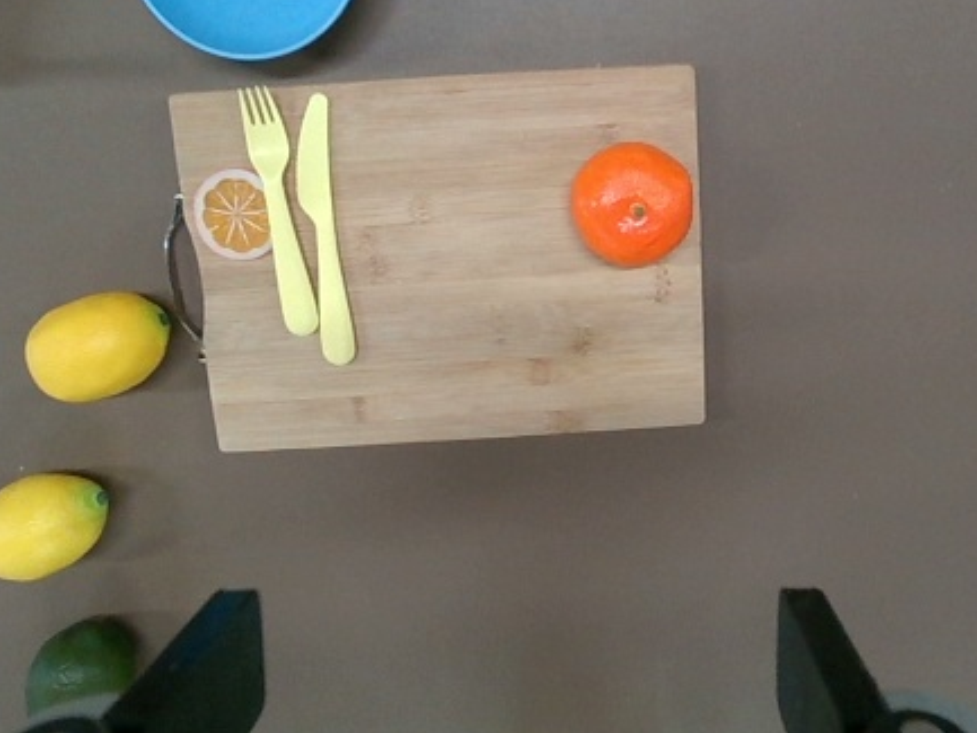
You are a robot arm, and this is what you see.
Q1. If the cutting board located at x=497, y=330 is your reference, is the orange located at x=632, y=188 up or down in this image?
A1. Up.

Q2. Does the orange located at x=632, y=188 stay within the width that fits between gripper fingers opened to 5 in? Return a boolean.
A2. True

